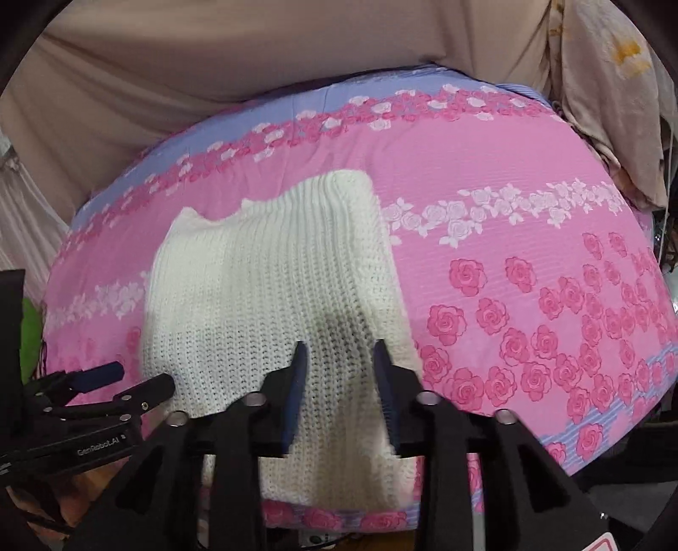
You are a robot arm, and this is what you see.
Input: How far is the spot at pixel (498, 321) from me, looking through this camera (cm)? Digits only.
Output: 19.3
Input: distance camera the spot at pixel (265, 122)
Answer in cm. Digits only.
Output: 44.0
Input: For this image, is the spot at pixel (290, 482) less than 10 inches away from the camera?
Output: Yes.
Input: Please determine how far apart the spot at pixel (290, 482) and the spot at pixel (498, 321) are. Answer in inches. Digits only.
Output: 7.8
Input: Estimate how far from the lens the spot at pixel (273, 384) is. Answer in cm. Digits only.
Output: 8.9
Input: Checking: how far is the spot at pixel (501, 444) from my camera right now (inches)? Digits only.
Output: 2.1
